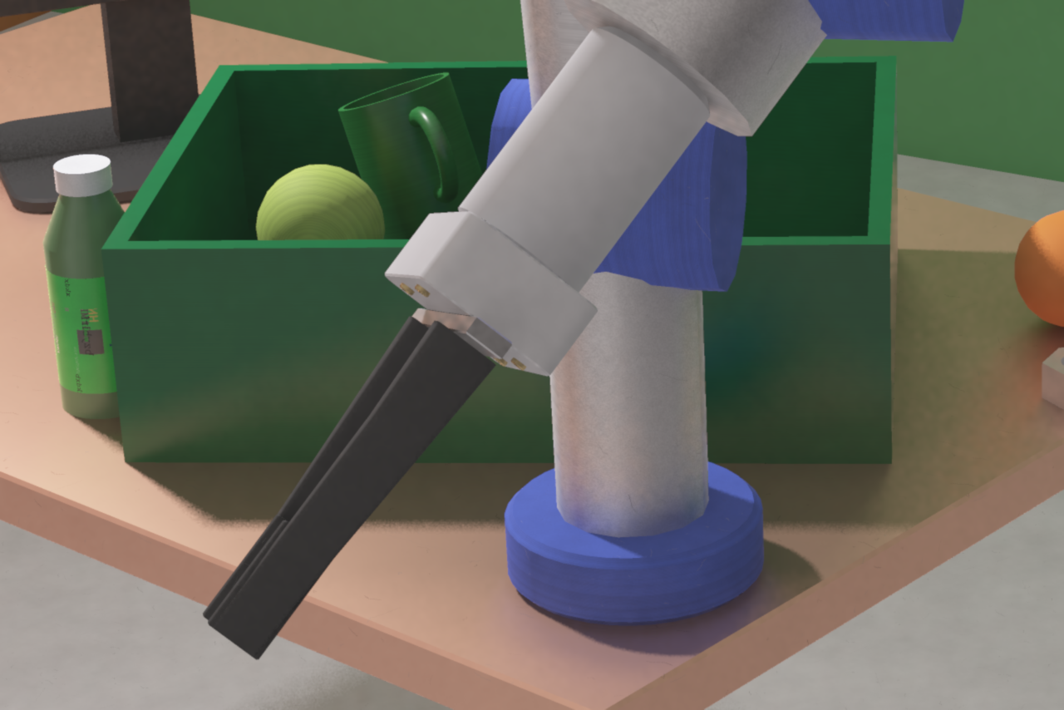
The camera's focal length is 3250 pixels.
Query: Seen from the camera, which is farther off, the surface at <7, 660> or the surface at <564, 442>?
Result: The surface at <7, 660>.
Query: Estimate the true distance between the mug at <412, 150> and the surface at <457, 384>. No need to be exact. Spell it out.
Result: Eighty-six centimetres.
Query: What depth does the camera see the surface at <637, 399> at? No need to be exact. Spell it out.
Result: One hundred forty-nine centimetres.
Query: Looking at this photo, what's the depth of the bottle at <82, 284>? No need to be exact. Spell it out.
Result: One hundred seventy-three centimetres.
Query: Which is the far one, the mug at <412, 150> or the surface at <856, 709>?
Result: The surface at <856, 709>.
